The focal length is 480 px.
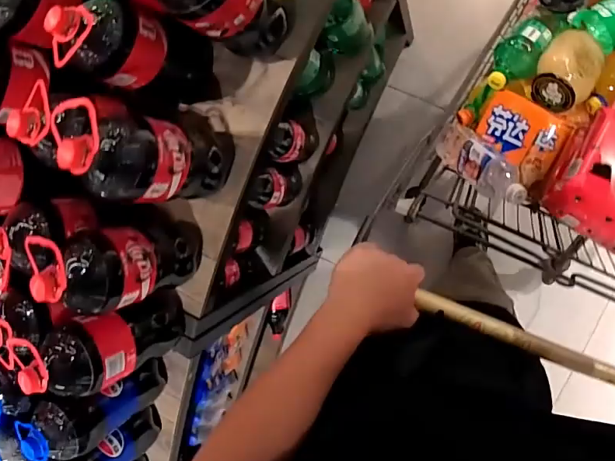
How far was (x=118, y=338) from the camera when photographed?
2.006 feet

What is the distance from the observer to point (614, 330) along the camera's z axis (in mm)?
1290

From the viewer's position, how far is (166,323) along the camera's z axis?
748mm

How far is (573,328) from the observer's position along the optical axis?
1341 mm

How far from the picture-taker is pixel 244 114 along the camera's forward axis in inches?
28.82

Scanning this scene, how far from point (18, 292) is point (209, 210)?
0.33 metres

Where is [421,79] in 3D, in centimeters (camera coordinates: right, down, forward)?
(35.1, -48.9, 146.8)

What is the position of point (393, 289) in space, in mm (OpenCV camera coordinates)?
(101, 70, 560)

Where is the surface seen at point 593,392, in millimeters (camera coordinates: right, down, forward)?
(352, 212, 507)

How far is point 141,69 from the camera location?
1.835 feet

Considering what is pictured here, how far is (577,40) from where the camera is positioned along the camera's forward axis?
0.70 meters

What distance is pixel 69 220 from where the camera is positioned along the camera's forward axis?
602 mm

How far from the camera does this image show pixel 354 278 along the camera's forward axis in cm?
55.6

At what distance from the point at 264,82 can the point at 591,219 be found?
0.53 metres
